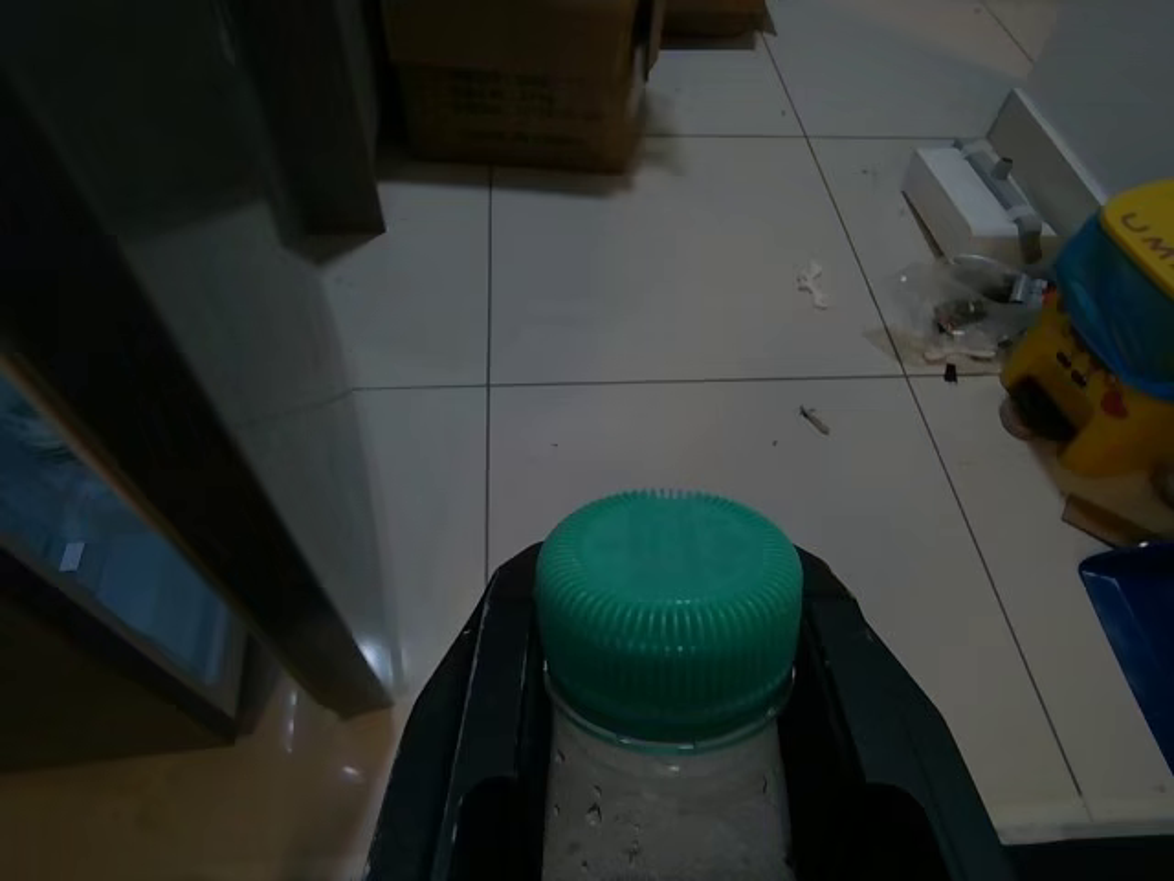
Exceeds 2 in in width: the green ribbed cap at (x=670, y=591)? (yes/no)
No
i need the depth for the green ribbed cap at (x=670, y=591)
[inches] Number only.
2.6
